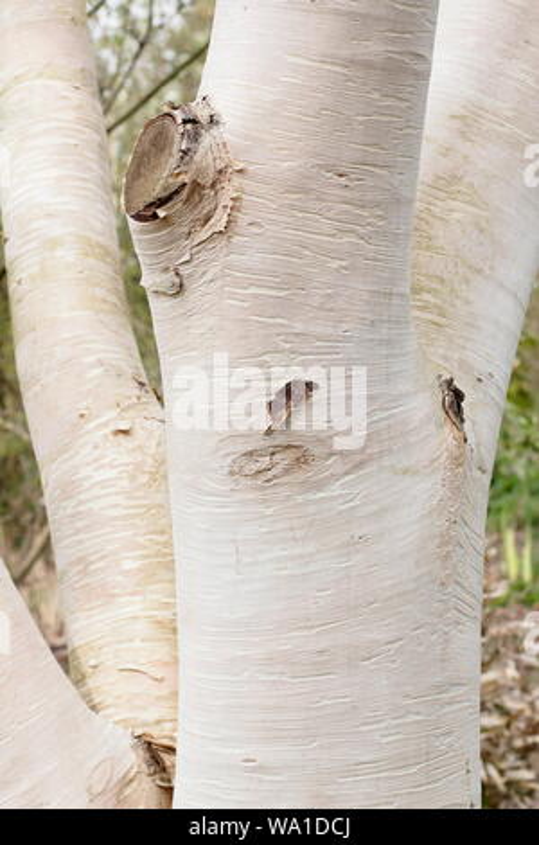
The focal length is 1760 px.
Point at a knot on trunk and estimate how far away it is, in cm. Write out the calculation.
Position in the image: (178, 191)
Edges: (159, 292), (194, 101)
Size in the image = sqrt((194 - 159)^2 + (292 - 101)^2) = 194 px
True size ≈ 13.0 cm
Distance from the camera = focal length * true size / size in the image = 1760 * 13.0 / 194 = 117.9 cm
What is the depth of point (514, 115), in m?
1.41
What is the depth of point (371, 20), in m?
1.14
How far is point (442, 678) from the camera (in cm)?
124.2
